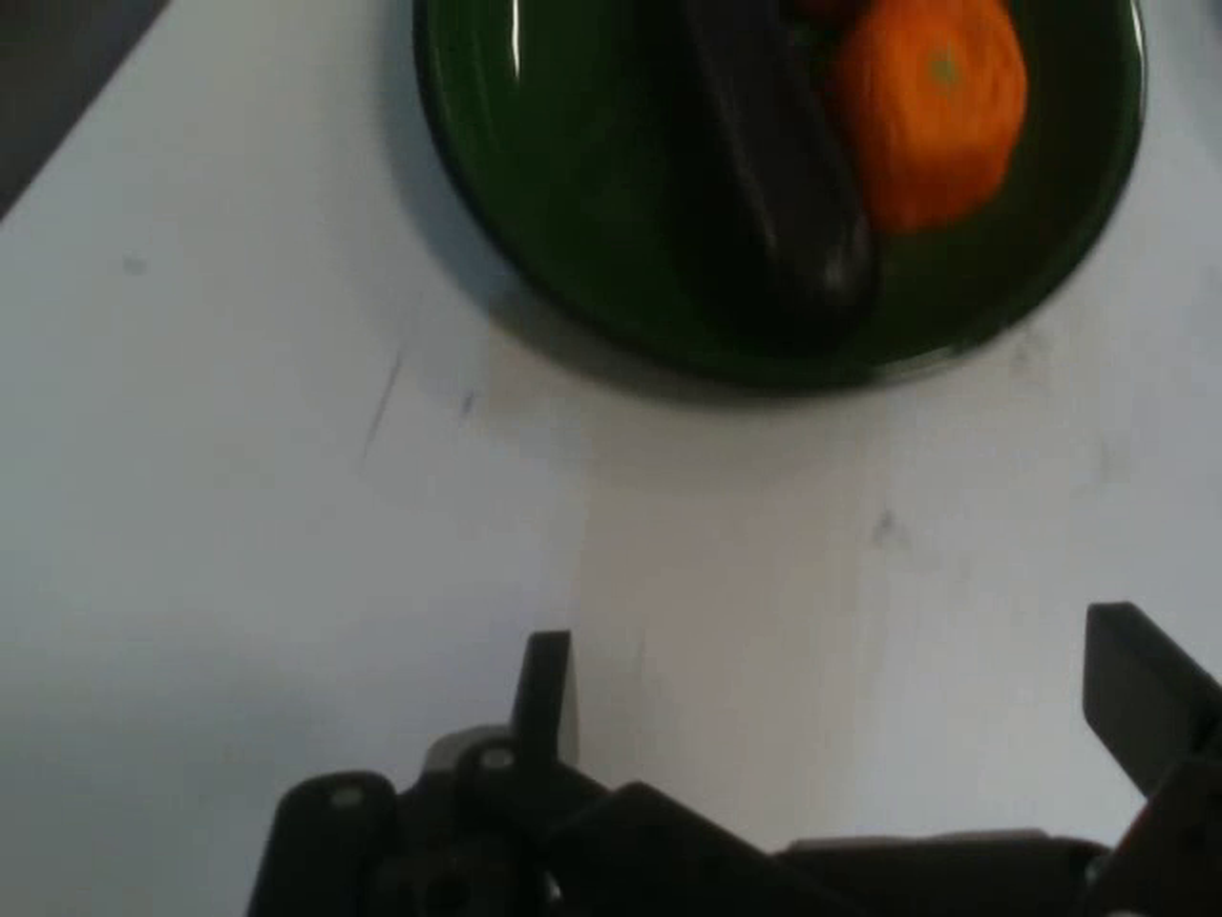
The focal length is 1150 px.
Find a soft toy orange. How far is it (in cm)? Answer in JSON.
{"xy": [927, 71], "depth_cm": 33.7}
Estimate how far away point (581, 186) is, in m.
0.36
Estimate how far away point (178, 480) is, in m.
0.33
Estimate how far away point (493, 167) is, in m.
0.35
